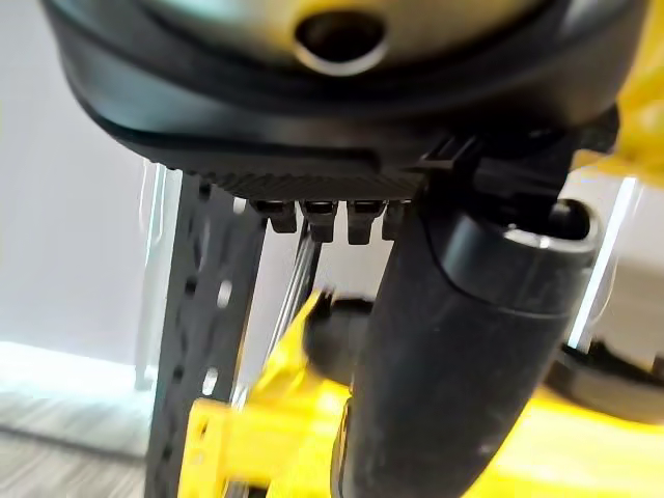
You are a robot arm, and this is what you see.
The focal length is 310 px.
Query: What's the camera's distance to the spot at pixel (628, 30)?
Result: 0.047 meters
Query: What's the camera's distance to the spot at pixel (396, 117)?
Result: 0.057 meters
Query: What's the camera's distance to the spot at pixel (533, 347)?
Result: 0.067 meters
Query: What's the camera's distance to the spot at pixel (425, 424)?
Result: 0.080 meters
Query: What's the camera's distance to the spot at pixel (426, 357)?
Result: 0.076 meters
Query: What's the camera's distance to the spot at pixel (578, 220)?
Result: 0.061 meters
